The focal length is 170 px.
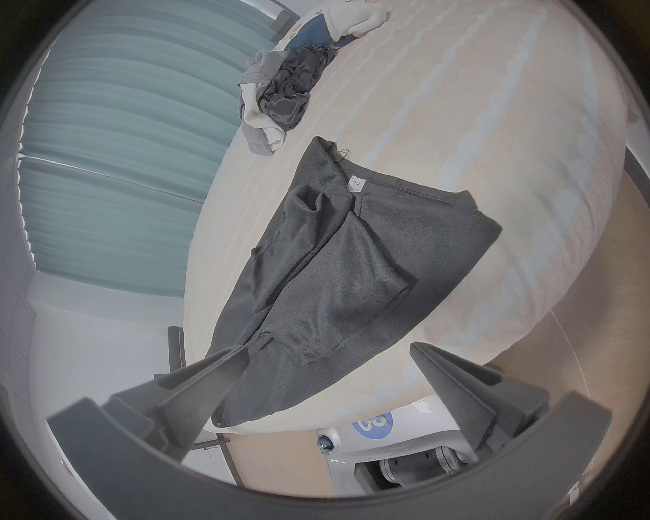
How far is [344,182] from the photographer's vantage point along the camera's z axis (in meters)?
0.159

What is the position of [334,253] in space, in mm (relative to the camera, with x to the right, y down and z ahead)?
(8, -6, 146)

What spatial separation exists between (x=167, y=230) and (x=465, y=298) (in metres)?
2.221

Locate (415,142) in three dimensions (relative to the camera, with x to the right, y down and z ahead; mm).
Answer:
(75, -98, 119)

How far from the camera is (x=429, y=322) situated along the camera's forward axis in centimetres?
9.7

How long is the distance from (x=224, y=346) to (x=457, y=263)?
0.388m

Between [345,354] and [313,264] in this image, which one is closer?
[345,354]

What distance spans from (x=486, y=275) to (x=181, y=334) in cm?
279.8

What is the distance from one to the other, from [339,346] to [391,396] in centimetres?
5.7

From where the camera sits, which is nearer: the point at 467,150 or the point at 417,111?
the point at 467,150

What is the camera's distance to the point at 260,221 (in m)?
0.290

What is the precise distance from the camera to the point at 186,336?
0.838m

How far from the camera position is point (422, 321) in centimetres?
9.9

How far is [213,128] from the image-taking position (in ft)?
3.467

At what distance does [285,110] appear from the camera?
257 millimetres

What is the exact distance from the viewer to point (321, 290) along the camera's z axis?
14.8 centimetres

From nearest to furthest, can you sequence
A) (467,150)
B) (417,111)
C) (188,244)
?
(467,150) < (417,111) < (188,244)

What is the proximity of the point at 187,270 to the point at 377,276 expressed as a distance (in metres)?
1.557

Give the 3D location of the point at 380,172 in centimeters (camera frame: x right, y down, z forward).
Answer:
(4.8, -7.7, 14.0)

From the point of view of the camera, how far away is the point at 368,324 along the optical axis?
11.6 centimetres

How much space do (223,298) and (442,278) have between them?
1.396 feet

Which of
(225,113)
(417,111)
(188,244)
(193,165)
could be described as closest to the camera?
(417,111)

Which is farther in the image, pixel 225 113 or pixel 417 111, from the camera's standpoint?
pixel 225 113
